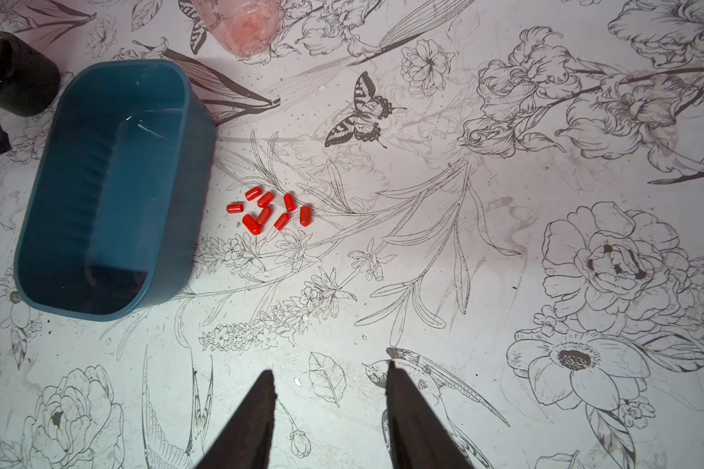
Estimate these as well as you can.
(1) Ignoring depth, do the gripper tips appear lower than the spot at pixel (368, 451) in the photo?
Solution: No.
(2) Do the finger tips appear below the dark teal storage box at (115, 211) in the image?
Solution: Yes.
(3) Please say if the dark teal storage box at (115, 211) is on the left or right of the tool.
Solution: Hmm, left.
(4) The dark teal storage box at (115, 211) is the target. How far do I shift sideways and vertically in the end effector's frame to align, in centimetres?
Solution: Move 27.1 centimetres left and 4.6 centimetres down.
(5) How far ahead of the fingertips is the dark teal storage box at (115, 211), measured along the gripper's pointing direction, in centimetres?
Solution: About 24.9 centimetres along the axis.
